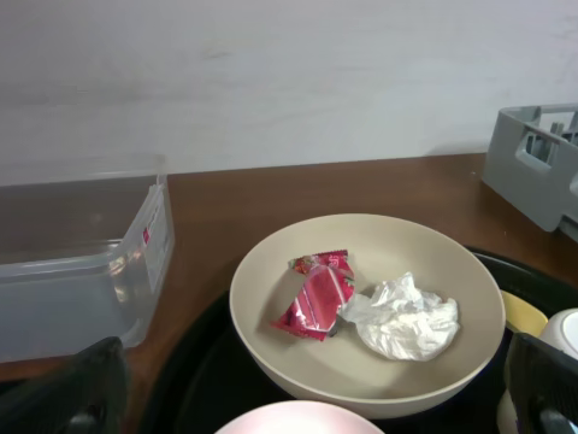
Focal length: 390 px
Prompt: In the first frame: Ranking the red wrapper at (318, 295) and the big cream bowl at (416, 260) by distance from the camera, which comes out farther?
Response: big cream bowl

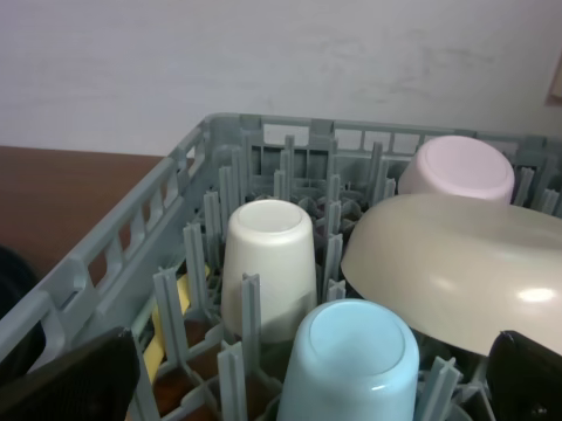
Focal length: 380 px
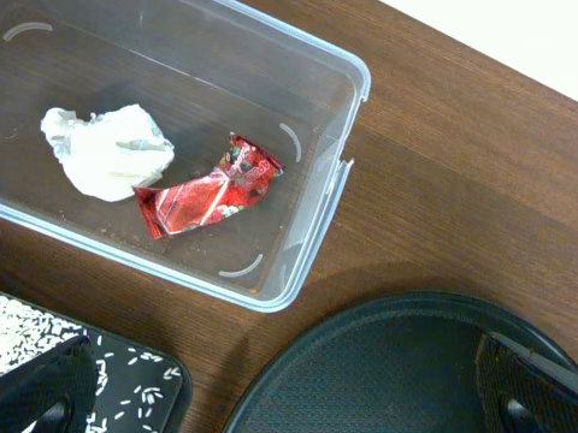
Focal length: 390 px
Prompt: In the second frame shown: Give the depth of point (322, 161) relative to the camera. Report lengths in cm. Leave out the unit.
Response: 53.2

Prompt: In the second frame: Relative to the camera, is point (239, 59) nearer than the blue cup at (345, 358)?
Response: no

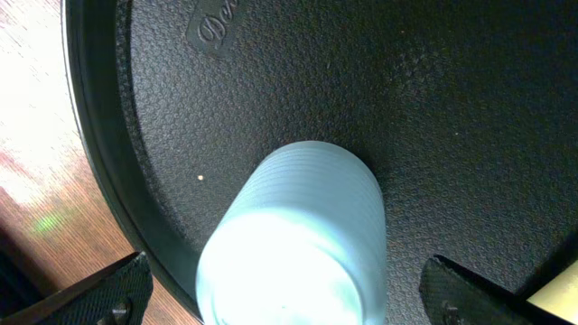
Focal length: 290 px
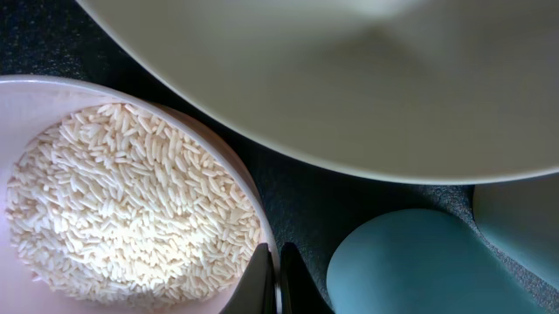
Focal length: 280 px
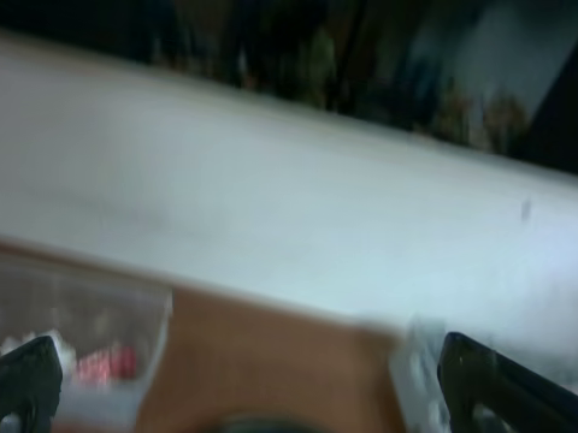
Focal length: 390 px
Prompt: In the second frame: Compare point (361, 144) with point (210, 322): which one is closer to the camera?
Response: point (210, 322)

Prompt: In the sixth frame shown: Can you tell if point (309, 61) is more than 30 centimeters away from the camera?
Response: yes

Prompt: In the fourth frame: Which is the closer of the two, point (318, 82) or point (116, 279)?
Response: point (116, 279)

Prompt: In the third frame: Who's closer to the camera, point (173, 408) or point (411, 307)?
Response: point (173, 408)

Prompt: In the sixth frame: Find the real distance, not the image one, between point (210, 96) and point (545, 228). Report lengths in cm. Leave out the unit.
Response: 64.8

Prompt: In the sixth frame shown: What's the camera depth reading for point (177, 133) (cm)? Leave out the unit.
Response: 66.8

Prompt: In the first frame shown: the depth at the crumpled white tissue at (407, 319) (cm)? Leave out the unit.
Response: 28.4

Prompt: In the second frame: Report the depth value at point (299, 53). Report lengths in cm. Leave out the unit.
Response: 55.7

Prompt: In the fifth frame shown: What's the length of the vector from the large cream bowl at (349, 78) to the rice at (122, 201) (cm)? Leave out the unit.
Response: 9.0

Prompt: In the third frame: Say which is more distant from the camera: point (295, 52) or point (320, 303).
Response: point (320, 303)

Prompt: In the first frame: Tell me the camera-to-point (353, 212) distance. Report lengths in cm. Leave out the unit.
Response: 49.9

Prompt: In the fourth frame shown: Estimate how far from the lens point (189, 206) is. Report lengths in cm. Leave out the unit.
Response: 18.0

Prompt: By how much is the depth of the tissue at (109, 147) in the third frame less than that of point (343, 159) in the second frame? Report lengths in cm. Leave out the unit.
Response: 23.6

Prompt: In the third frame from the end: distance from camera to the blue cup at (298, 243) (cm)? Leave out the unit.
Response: 7.7

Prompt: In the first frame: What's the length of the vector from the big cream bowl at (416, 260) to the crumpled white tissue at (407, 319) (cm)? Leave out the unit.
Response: 8.6

